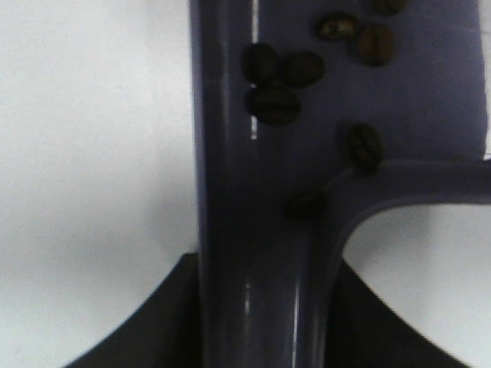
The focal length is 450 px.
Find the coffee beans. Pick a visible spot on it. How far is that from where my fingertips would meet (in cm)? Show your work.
Where the fingertips would meet: at (260, 286), depth: about 12.1 cm
Coffee beans: at (305, 70), depth: about 12.2 cm
Ahead = object depth - fingertip depth = 12.2 - 12.1 = 0.1 cm
Right of the fingertips: about 1.2 cm
Down from the fingertips: about -5.8 cm
Straight-line distance = sqrt(ahead^2 + right^2 + down^2) = sqrt(0.1^2 + 1.2^2 + (-5.8)^2) = 5.9 cm
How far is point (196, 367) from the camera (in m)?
0.110
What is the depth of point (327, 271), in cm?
10.7
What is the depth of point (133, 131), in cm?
12.6
